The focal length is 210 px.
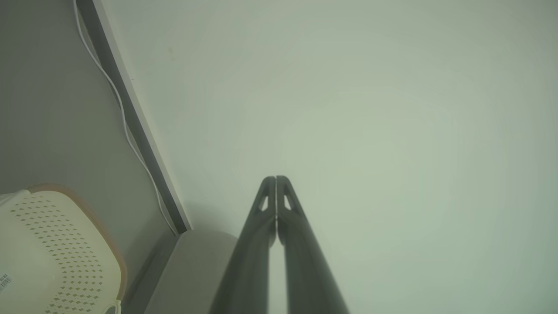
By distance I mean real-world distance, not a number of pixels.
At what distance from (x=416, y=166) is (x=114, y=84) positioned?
1.00 meters

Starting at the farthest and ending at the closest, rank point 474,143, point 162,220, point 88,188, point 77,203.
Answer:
1. point 162,220
2. point 474,143
3. point 88,188
4. point 77,203

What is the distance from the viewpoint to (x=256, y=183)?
0.79 metres

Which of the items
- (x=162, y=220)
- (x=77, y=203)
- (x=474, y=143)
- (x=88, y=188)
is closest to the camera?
(x=77, y=203)

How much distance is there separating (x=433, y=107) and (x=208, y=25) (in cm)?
67.3

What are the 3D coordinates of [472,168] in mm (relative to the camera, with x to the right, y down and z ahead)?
(664, 10, 713)

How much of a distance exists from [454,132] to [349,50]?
17.15 inches

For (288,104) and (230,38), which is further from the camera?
(288,104)

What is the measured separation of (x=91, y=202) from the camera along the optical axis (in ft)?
1.74

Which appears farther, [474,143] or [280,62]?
[474,143]

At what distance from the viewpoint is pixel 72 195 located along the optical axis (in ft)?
1.10

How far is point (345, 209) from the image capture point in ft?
2.75

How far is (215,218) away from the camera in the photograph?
89.9 centimetres

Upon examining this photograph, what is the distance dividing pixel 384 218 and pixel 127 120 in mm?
992

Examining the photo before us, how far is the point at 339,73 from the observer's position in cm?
58.4

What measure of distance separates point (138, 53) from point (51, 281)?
58.7 cm

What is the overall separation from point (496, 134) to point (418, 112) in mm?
288

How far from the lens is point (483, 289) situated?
1046 millimetres

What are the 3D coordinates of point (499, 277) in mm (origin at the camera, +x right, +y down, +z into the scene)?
(1097, 565, 991)

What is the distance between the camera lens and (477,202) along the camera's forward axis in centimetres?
77.5

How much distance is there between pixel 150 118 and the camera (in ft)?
2.21

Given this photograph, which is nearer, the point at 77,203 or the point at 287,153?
the point at 77,203

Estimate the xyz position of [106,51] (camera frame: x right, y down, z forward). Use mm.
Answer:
(-487, -317, 563)
